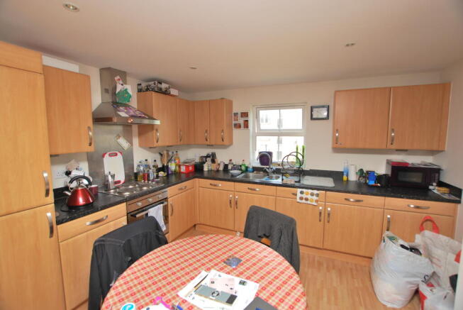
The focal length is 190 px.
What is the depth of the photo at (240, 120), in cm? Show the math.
Edge pixels: (241, 111), (241, 129)
True size ≈ 29.9 cm
Size in pixels = 129 - 111 = 18 px
Depth = focal length · true size / size in pixels = 190 · 29.9 / 18 = 315.6 cm
